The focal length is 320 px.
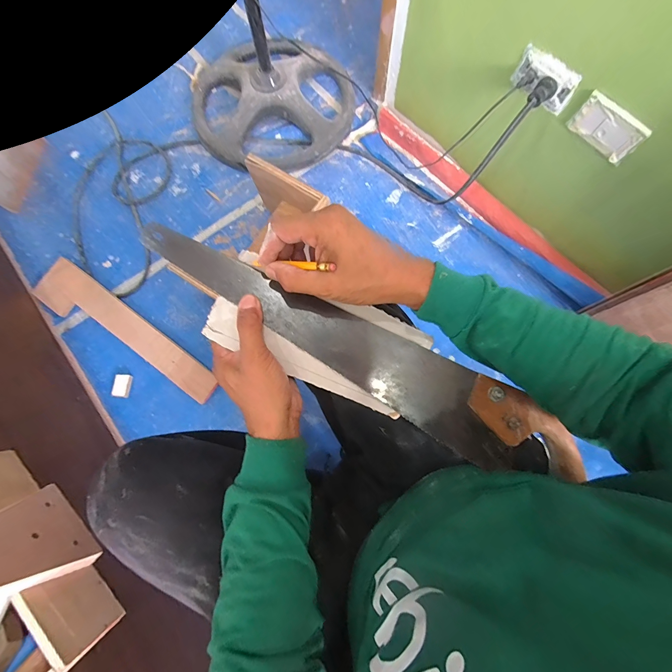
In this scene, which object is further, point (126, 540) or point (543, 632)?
point (126, 540)

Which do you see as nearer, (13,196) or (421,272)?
(421,272)

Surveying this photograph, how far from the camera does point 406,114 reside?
90.5 cm

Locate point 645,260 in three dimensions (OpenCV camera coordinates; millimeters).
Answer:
(702, -172, 734)

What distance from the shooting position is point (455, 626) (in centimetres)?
21.3

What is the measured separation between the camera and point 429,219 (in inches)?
35.19

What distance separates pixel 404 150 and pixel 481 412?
835 mm

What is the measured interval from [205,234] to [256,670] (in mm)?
879

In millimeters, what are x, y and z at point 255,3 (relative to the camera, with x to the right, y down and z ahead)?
(-181, -745, 724)

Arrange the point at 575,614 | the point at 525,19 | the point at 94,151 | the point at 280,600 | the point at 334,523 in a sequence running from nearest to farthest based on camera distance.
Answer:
the point at 575,614, the point at 280,600, the point at 334,523, the point at 525,19, the point at 94,151

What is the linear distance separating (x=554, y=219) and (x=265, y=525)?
3.013ft

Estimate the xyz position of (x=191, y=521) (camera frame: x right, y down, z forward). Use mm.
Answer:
(-150, 193, 337)

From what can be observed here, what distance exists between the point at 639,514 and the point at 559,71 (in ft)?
2.371

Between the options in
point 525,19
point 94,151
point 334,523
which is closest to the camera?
point 334,523

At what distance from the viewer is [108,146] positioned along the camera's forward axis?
3.007 feet

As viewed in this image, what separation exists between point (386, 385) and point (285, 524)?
17.2 centimetres

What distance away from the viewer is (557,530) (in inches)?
9.31

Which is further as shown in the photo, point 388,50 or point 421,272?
point 388,50

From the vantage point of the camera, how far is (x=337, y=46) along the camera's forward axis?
1.018m

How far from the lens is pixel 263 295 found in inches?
13.88

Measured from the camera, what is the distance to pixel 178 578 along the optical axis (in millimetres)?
329

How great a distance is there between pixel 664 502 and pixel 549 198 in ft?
2.553

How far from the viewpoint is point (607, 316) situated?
26.88 inches
